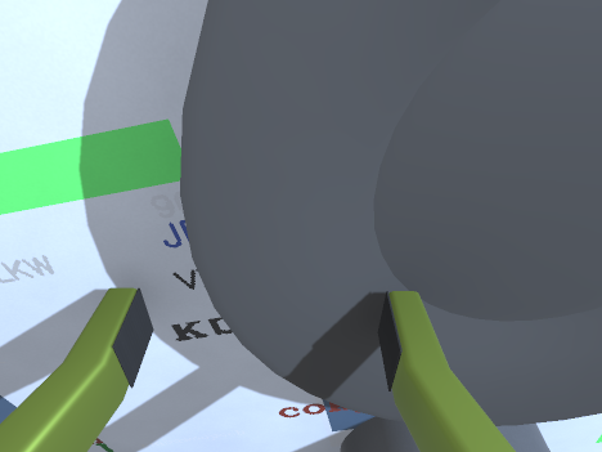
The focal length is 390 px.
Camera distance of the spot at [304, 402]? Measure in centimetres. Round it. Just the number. 18
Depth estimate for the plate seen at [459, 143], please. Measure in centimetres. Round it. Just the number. 9
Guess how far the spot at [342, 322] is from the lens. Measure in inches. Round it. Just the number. 5
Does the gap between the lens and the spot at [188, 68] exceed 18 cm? no
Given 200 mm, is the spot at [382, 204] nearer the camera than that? yes
